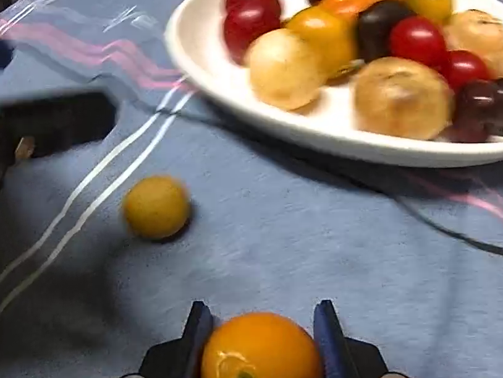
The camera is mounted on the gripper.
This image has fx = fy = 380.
Input: Sliding the round orange tangerine at [262, 372] toward the small dull-yellow round fruit at [156, 206]? Push it left or right, as the camera sees it?
Output: left
Input: Dragging the small dull-yellow round fruit at [156, 206] to the left in the image: toward the centre or away from the centre?
Output: away from the centre
Input: Stretching a string straight from the camera to each, which of the small dull-yellow round fruit at [156, 206] or the round orange tangerine at [262, 372] needs less string?
Output: the round orange tangerine
